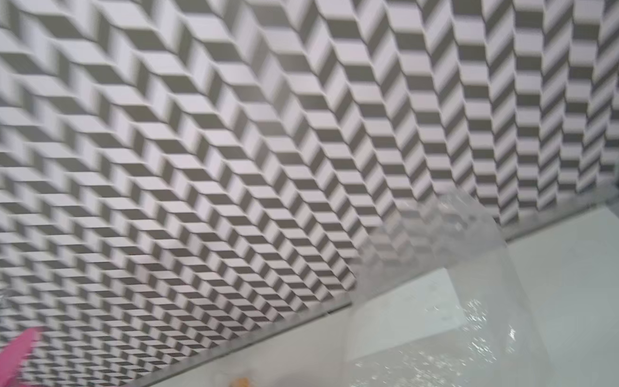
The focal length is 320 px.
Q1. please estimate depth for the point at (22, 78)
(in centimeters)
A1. 25.3 cm

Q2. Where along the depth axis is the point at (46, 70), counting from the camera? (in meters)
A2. 0.255 m

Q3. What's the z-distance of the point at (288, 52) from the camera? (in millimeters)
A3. 298 mm

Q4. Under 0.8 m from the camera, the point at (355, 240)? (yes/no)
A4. yes

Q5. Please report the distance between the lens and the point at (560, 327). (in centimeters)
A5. 37.8 cm

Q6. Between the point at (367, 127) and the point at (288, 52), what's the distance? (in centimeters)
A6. 11.6 cm

